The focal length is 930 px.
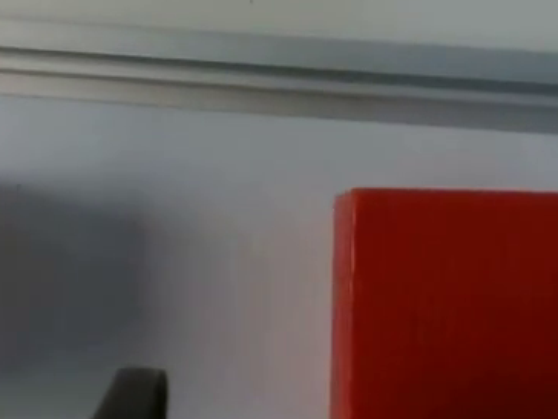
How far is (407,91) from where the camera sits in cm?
20.5

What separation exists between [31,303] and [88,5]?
6.9 centimetres

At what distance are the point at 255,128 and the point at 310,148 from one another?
13 mm

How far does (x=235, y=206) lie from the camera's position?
204mm

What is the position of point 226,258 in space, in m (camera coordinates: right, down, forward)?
(-0.012, 0.011, 0.204)

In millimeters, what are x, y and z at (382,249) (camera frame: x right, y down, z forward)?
(16, 6, 151)

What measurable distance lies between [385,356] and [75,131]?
9.2cm

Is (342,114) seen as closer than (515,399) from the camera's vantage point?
No

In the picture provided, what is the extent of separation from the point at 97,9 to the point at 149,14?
12 millimetres

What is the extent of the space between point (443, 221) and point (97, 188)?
85 millimetres

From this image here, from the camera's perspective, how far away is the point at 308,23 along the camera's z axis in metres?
0.209

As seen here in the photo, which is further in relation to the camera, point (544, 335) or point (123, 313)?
point (123, 313)

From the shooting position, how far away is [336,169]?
20.4cm

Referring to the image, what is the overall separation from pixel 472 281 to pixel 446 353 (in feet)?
0.039

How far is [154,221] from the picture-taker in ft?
0.671

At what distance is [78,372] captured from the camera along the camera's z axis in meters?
0.204

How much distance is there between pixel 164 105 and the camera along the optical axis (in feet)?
0.673

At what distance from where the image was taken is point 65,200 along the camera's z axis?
20.5 centimetres

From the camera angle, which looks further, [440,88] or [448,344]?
[440,88]

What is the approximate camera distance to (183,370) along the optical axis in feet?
0.670

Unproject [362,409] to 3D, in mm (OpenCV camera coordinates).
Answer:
(13, 31, 150)
